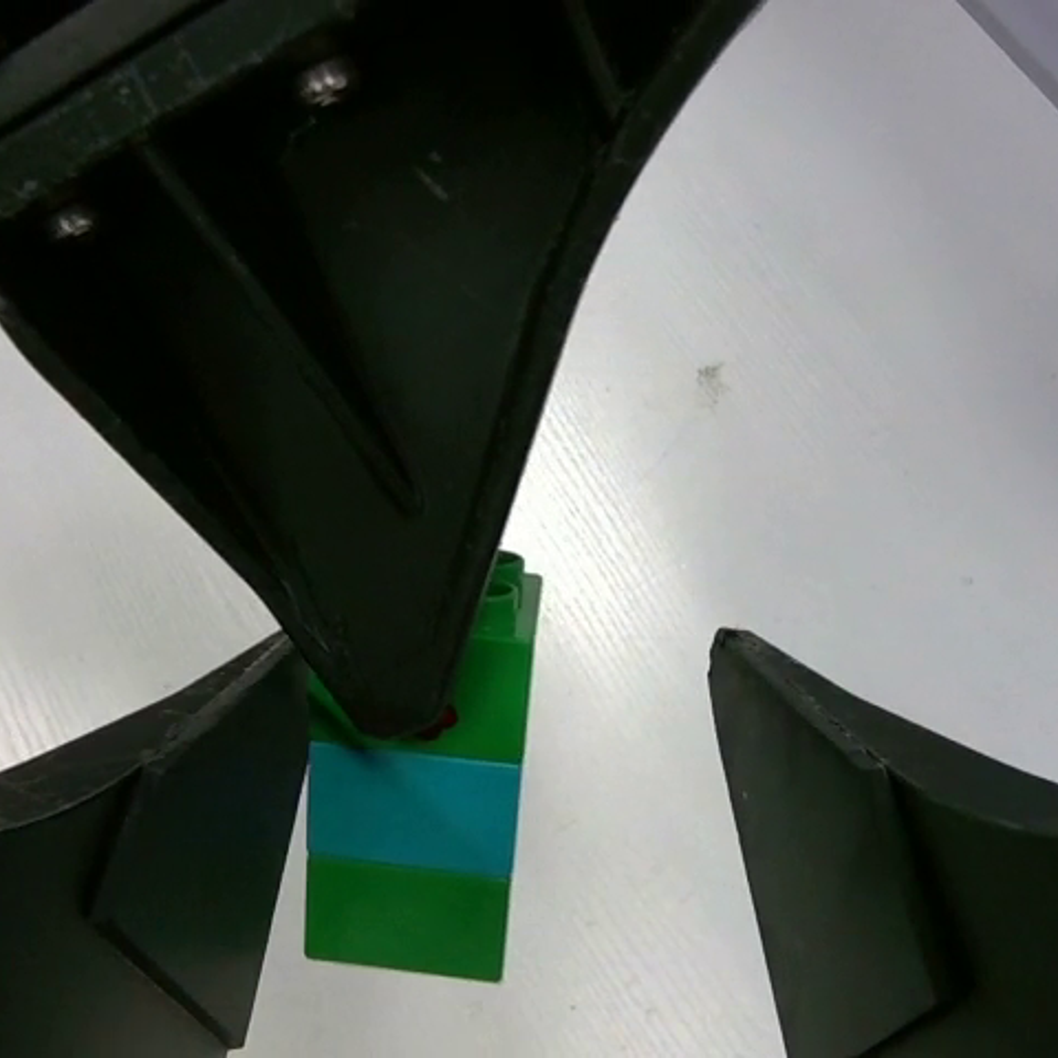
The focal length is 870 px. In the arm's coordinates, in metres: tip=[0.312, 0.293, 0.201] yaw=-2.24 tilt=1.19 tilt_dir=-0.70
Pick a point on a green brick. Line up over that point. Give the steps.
Green brick: at (417, 920)
Spot straight below the gripper: (510, 646)
Gap right in the picture ≈ -0.014 m
Gap up in the picture ≈ -0.043 m
Picture right, in the arm's axes = (cos(yaw), sin(yaw)) = (cos(-2.24), sin(-2.24)) = (-0.620, -0.784)
Picture up, in the arm's axes = (-sin(yaw), cos(yaw)) = (0.784, -0.620)
Move = gap right · picture right + gap up · picture up = -0.014 · (-0.620, -0.784) + (-0.043) · (0.784, -0.620) = (-0.025, 0.038) m
Target = tip + move = (0.312, 0.293) + (-0.025, 0.038) = (0.287, 0.331) m
Distance to move = √((-0.025)² + 0.038²) = 0.045 m
Already lined up (within 0.02 m)? 0.045 ≥ 0.02, so no
